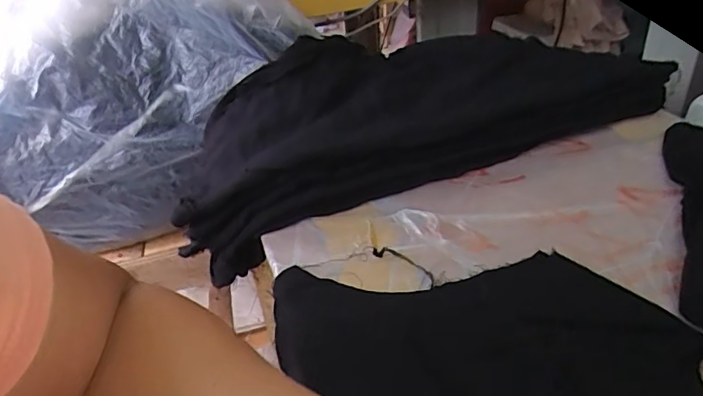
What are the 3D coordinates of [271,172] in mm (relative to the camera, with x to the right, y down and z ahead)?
(-76, -25, 485)

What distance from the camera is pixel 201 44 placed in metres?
0.714

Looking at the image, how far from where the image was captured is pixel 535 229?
18.08 inches

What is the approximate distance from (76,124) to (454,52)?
0.528m

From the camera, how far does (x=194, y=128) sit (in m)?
0.748

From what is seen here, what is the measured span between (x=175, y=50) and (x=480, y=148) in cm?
45.5

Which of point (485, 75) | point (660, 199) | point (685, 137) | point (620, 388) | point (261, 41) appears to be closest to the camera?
point (620, 388)

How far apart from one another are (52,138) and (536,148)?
62.6 centimetres

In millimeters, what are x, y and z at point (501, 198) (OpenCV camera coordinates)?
(147, 0, 500)

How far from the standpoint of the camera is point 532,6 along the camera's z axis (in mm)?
1363

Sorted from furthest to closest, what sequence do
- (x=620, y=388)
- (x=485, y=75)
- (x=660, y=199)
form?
(x=485, y=75) > (x=660, y=199) > (x=620, y=388)

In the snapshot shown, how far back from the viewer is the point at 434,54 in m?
0.705

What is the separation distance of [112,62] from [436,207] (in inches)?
19.82

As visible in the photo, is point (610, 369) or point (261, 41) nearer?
point (610, 369)

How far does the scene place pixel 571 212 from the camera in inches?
18.76

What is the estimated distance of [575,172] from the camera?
0.524 meters

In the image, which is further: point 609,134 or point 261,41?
point 261,41

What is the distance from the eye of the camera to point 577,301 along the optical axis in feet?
1.231

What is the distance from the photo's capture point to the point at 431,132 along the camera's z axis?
20.85 inches

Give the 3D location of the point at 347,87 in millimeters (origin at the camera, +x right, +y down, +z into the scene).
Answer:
(-5, -140, 645)

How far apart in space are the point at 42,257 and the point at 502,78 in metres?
0.540

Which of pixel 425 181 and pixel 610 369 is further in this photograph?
pixel 425 181

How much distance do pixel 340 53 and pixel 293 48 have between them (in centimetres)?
6.6
